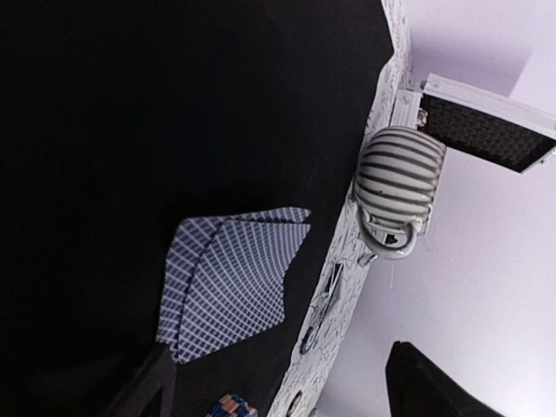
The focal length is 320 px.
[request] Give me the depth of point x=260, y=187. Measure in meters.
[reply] 0.134 meters
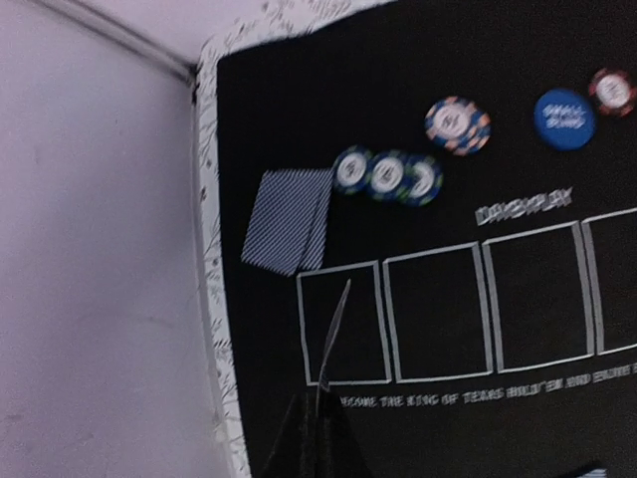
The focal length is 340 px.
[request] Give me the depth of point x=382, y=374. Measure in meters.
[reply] 0.242 meters
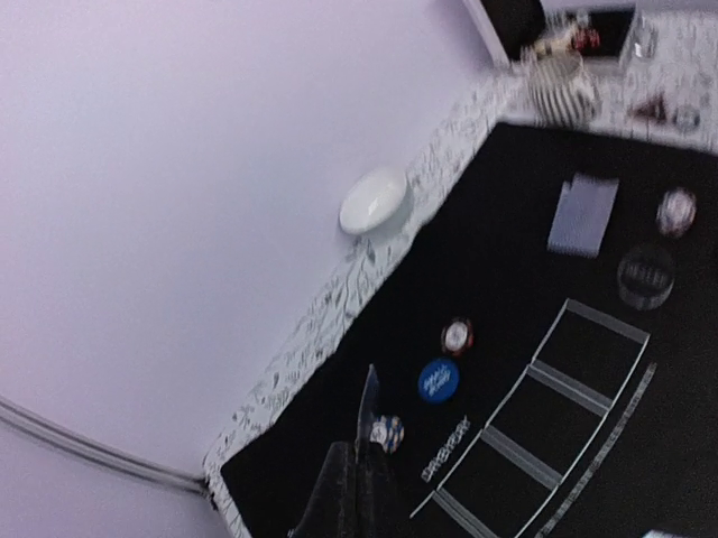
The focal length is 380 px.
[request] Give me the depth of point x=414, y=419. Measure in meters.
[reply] 0.385 meters
